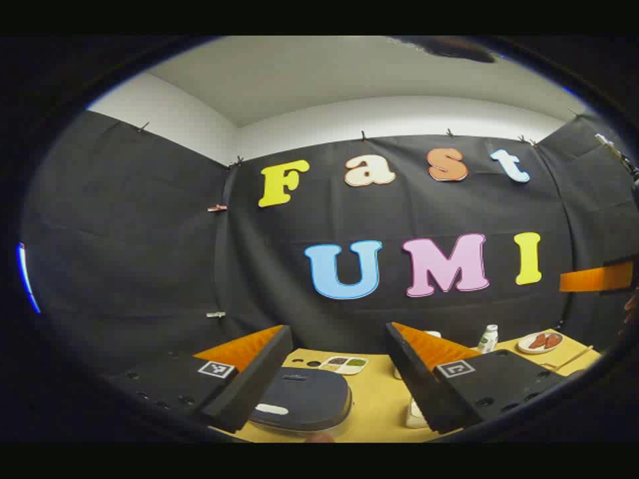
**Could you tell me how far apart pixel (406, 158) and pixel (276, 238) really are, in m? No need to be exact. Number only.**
0.76

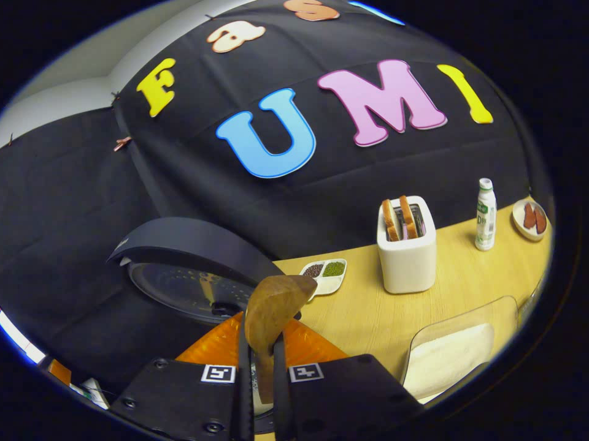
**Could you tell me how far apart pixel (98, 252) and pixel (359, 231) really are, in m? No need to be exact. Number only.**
1.17

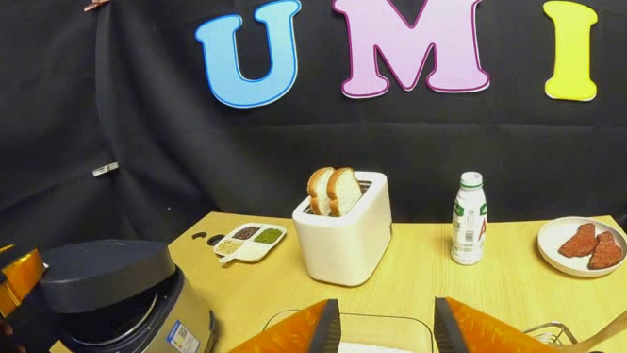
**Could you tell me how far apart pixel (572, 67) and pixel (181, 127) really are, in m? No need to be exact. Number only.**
1.10

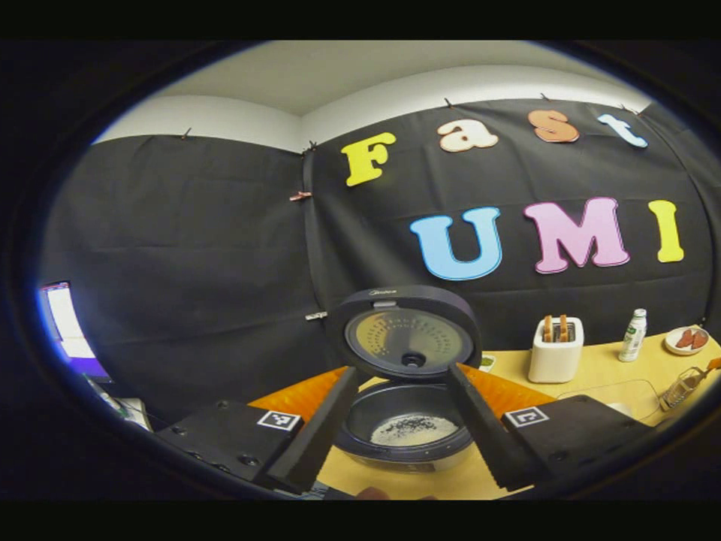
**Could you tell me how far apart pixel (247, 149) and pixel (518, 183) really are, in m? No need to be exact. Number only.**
1.23

